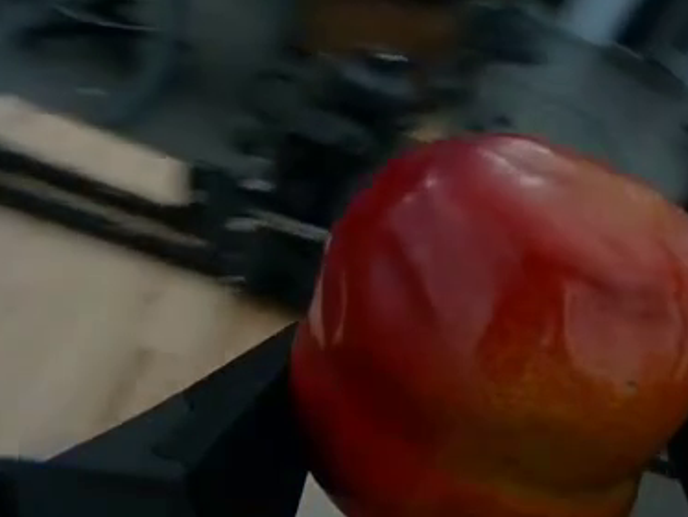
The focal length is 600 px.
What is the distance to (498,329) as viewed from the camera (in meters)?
0.068

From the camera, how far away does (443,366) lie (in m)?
0.070

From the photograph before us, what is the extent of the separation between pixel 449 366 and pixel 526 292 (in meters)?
0.013

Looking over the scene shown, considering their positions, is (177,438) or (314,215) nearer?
(177,438)

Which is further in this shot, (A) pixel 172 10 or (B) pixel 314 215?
(A) pixel 172 10

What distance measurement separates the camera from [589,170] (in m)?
0.074

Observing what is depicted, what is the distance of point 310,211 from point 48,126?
0.452 metres

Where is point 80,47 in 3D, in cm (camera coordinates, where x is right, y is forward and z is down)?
(-108.8, 265.8, -88.6)

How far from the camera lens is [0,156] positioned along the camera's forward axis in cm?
68.9

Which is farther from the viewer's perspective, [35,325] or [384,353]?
[35,325]

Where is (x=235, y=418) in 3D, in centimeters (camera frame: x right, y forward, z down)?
(-1.2, 7.2, 1.8)

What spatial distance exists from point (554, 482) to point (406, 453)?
1.9 centimetres

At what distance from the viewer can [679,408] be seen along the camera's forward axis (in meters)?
0.068

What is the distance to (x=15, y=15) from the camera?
2638 millimetres

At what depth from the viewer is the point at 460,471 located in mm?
73

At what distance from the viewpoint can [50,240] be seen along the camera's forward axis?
65.2 centimetres

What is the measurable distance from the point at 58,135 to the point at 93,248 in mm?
182

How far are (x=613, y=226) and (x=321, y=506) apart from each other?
521 millimetres

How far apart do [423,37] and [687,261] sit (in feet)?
8.321

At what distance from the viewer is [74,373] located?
55.2 cm

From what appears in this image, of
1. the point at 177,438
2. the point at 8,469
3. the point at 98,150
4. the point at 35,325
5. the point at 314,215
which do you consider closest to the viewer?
the point at 8,469

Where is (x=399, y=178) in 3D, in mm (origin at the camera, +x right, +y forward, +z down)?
(7, 76, -10)

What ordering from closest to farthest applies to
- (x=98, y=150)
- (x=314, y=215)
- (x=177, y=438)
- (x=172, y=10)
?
(x=177, y=438), (x=314, y=215), (x=98, y=150), (x=172, y=10)
